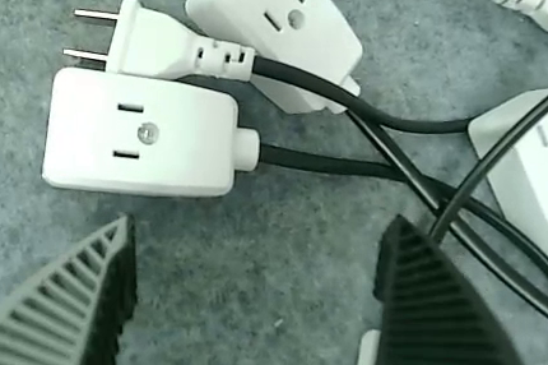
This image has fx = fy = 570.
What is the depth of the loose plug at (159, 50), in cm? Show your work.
Real size ≈ 1.8 cm
Opposite edges: (153, 77), (169, 16)
Apparent size = sqrt((169 - 153)^2 + (77 - 16)^2) = 63 px
Distance = focal length * real size / apparent size = 570 * 1.8 / 63 = 16.3 cm
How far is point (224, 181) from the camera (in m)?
0.15
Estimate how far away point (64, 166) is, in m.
0.14
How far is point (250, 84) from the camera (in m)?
0.18
